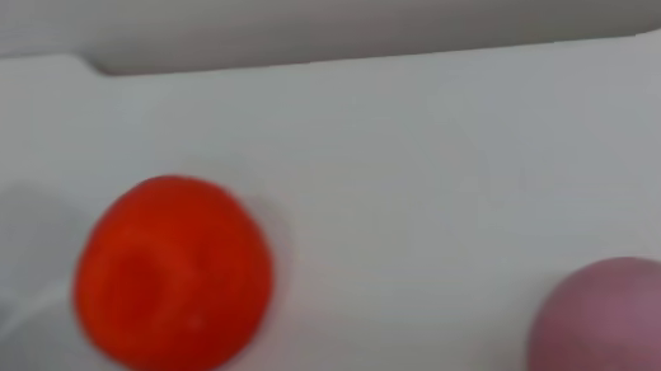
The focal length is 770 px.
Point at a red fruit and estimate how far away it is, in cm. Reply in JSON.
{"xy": [173, 276], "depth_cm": 30.4}
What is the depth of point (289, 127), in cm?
39.3
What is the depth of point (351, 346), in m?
0.311
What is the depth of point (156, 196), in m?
0.320
